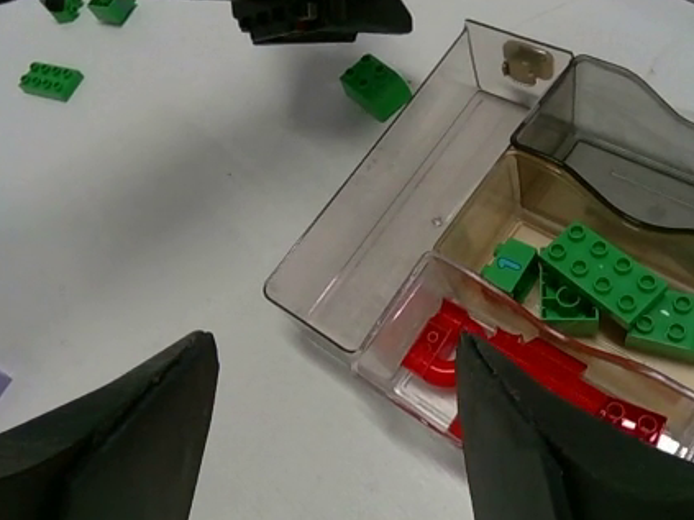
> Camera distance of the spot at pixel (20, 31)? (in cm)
70.1 cm
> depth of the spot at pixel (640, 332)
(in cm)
34.1 cm
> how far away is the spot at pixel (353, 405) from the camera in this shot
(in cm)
39.6 cm
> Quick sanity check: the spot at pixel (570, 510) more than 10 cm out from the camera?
No
